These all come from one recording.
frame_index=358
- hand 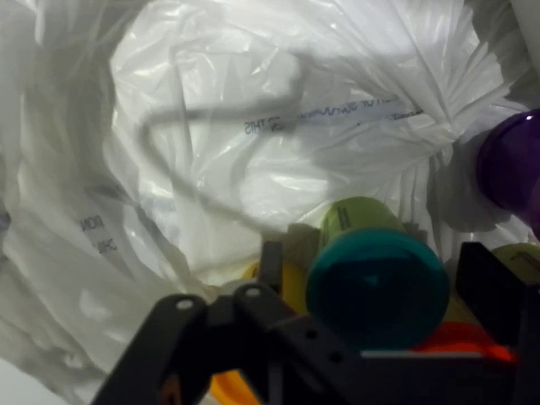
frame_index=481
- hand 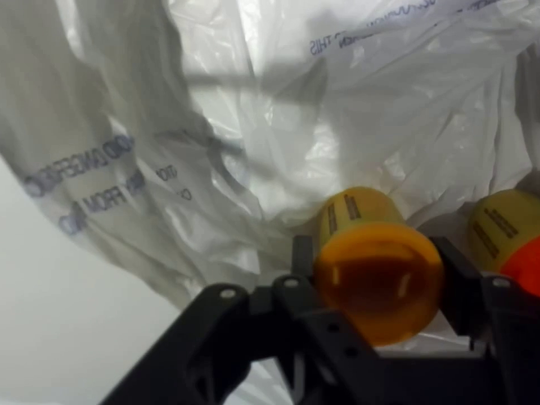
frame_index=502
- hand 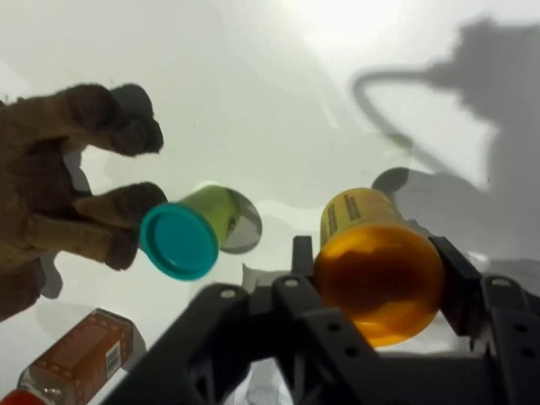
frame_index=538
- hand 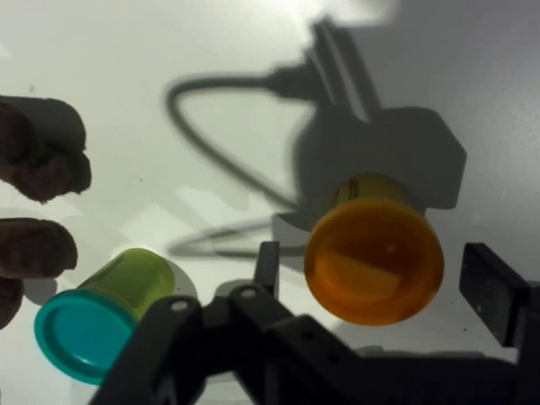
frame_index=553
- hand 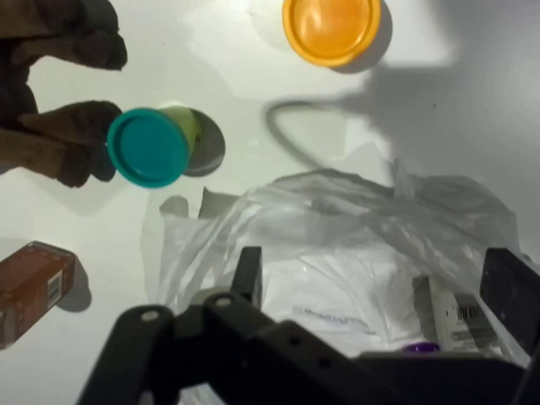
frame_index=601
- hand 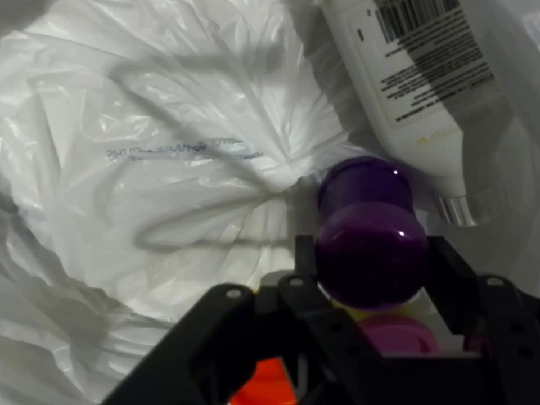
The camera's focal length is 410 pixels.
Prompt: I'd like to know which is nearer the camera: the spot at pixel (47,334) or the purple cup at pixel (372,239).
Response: The purple cup at pixel (372,239).

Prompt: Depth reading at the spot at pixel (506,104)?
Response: 14.5 cm, roughly.

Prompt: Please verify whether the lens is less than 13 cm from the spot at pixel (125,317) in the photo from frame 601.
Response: no

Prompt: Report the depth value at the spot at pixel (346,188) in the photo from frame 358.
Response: Looks like 17.9 cm.

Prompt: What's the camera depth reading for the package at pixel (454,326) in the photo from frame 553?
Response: 29.5 cm.

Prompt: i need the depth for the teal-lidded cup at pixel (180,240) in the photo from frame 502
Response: Looks like 26.2 cm.

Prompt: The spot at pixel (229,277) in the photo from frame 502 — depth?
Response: 32.7 cm from the camera.

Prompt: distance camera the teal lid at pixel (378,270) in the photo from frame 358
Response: The teal lid at pixel (378,270) in the photo from frame 358 sits about 13.9 cm away.

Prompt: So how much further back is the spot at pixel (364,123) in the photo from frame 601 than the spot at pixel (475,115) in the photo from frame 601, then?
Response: Estimated 3.7 cm.

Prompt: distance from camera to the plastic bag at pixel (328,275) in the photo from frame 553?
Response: I'd estimate 33.0 cm.

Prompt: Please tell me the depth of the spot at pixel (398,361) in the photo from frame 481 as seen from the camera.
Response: It's about 9.2 cm away.

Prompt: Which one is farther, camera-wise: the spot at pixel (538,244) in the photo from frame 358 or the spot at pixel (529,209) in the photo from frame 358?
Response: I think the spot at pixel (538,244) in the photo from frame 358.

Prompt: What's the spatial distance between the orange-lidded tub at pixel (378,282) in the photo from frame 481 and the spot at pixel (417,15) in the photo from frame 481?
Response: 9.8 cm or so.

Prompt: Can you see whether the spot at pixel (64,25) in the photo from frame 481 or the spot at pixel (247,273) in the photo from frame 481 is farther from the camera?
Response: The spot at pixel (247,273) in the photo from frame 481, I'd say.

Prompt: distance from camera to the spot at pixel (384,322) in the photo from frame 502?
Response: It's 14.7 cm away.

